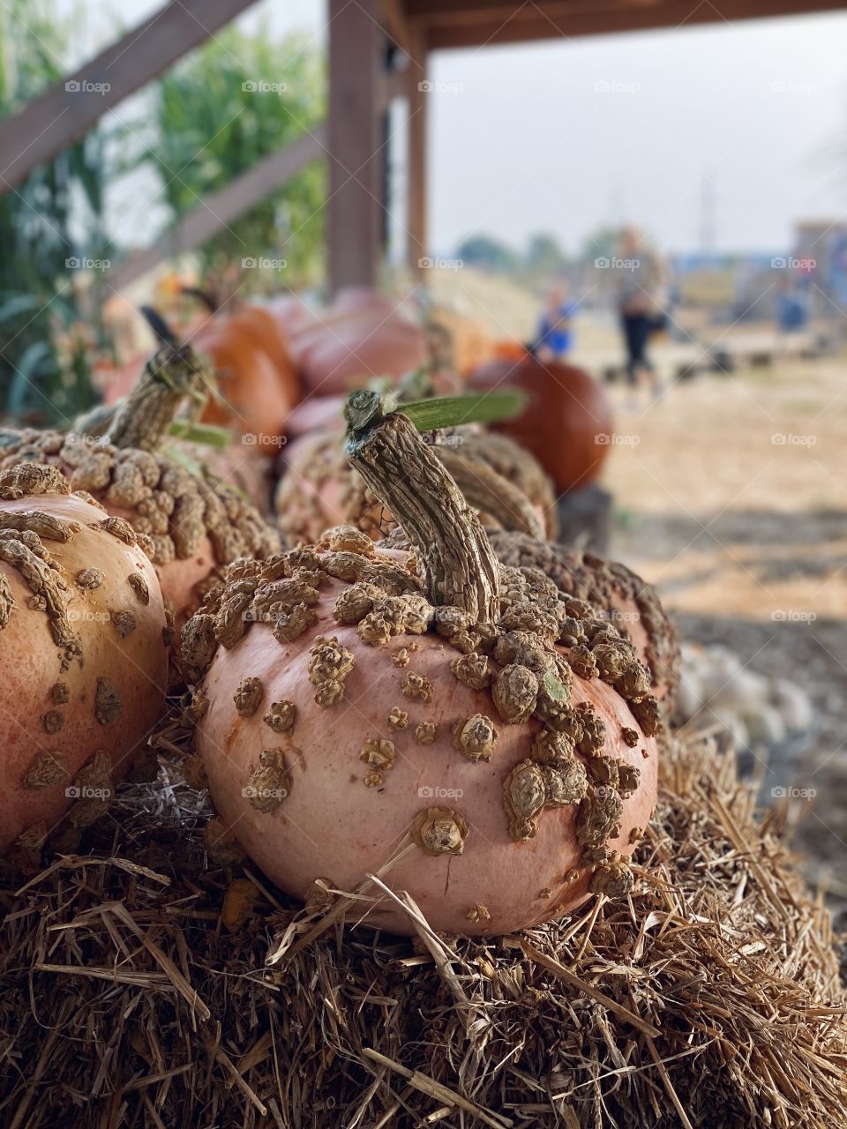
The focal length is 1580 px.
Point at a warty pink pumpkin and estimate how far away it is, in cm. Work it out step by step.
Location: (423, 714)
Edge pixels: (237, 564), (621, 894)
Size in the image = sqrt((621 - 237)**2 + (894 - 564)**2) = 506 px
Actual size ~ 30.8 cm
Depth = focal length * actual size / size in the image = 1580 * 30.8 / 506 = 96.2 cm
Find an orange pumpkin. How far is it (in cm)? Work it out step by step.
Location: (249, 373)
Edge pixels: (201, 291), (273, 455)
Size in the image = sqrt((273 - 201)**2 + (455 - 291)**2) = 179 px
Actual size ~ 19.4 cm
Depth = focal length * actual size / size in the image = 1580 * 19.4 / 179 = 171.2 cm
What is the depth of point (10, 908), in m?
0.959
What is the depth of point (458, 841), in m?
0.933
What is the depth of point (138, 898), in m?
0.964
